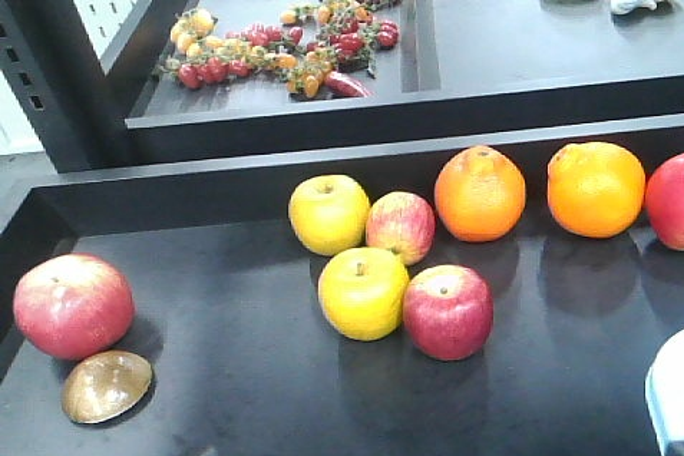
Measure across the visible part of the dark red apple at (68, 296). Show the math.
Real span ≈ 8.8 cm
Edge pixels: (50, 260), (97, 352)
Apparent span = √((97 - 50)² + (352 - 260)²) = 103 px
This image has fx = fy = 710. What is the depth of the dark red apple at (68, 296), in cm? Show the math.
Distance from the camera = focal length × real span / apparent span = 710 × 8.8 / 103 = 60.7 cm
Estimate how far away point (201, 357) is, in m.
0.639
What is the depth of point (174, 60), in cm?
101.8
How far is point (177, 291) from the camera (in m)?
0.709
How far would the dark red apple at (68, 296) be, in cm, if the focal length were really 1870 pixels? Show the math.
Distance from the camera = focal length × real span / apparent span = 1870 × 8.8 / 103 = 159.8 cm
